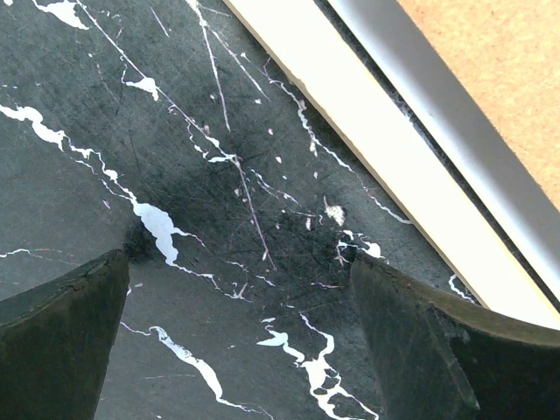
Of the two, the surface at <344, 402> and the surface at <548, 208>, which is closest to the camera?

The surface at <548, 208>

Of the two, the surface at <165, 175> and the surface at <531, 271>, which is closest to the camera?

The surface at <165, 175>

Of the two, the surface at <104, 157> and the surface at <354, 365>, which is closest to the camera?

The surface at <104, 157>

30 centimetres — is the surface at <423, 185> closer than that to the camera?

Yes

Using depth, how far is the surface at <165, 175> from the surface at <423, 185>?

9.5 centimetres

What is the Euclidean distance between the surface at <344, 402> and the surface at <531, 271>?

9.8 centimetres

